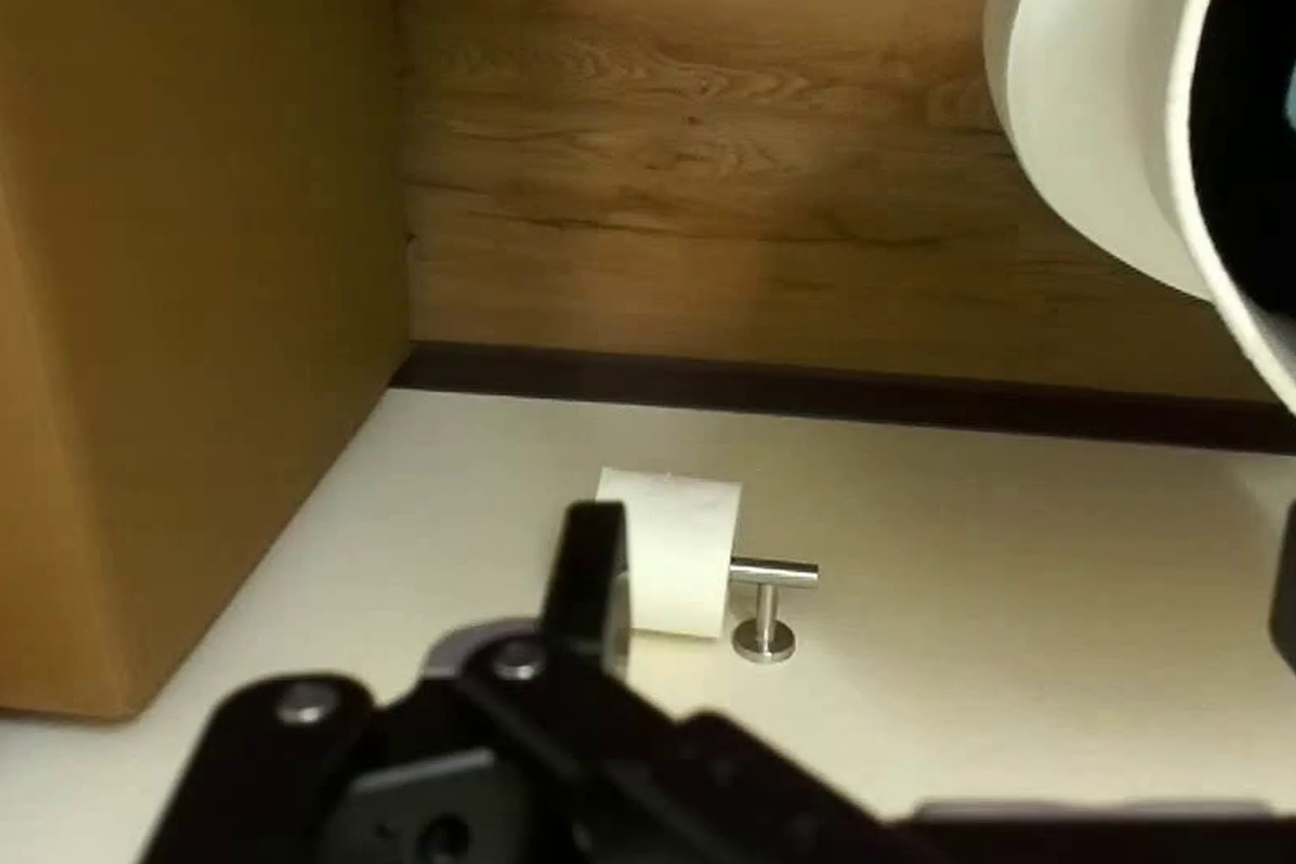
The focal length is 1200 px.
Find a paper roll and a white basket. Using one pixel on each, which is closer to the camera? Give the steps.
Paper roll: pixel (676, 564), depth ≈ 86.9 cm
White basket: pixel (1096, 97), depth ≈ 76.6 cm
Depths: 76.6 < 86.9
Closer: white basket
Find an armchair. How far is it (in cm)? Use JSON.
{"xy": [171, 204], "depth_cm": 76.2}
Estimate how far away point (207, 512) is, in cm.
85.3
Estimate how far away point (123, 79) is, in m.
0.70
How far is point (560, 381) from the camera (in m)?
1.32
